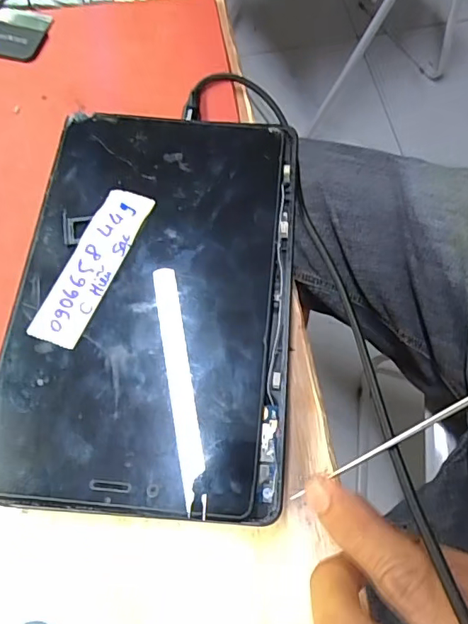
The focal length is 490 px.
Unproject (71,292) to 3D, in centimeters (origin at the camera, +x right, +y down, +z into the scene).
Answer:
(-7.8, -0.8, 23.6)

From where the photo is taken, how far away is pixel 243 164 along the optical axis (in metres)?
0.27

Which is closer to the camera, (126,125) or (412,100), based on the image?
(126,125)

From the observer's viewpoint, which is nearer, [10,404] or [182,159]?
[10,404]

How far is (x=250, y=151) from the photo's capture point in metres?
0.27

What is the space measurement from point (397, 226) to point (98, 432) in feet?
1.18

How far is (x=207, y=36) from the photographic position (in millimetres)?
326

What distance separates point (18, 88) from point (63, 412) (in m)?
0.20

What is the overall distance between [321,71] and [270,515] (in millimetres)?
1385

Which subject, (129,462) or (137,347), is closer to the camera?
(129,462)

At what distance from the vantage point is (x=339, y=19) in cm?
133.3

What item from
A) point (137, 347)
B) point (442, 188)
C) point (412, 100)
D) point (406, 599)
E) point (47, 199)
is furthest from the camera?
point (412, 100)

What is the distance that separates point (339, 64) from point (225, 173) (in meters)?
1.26

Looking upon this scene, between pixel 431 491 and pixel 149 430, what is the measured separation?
0.979ft

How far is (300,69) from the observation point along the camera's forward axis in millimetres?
1351

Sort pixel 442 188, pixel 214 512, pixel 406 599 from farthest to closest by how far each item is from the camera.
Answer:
pixel 442 188 > pixel 214 512 > pixel 406 599

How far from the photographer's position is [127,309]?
0.23 meters

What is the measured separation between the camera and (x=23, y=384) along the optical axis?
0.22 meters

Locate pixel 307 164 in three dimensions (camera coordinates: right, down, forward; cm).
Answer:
(7.3, -14.4, 49.9)

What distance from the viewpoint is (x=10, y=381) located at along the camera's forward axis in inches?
8.52

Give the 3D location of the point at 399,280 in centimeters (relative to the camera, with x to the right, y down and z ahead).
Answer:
(16.0, -2.9, 47.2)

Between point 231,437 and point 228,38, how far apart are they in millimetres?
260

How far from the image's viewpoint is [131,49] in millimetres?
321
